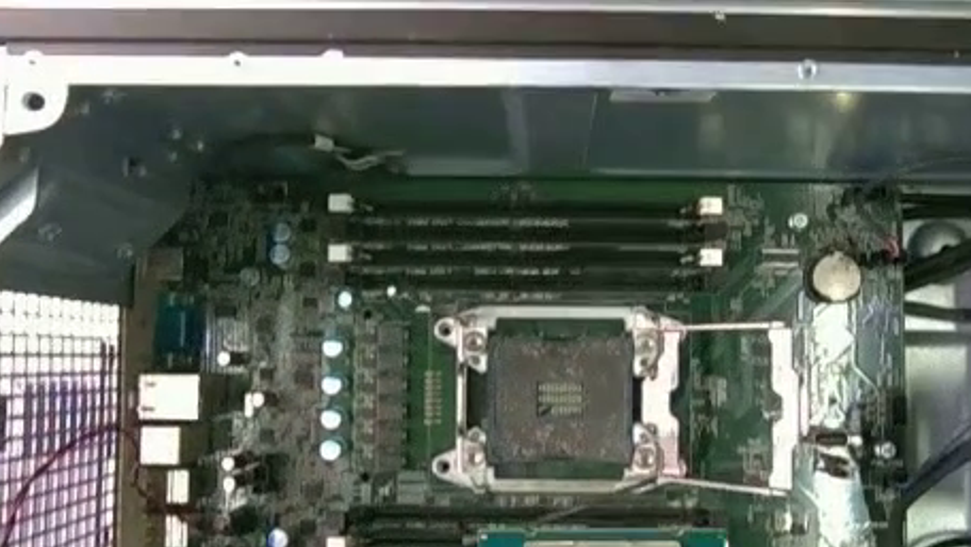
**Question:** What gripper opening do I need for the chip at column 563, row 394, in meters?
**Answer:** Around 0.059 meters, I'd say.

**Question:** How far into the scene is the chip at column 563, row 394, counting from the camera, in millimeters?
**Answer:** Roughly 346 millimeters from the viewpoint.

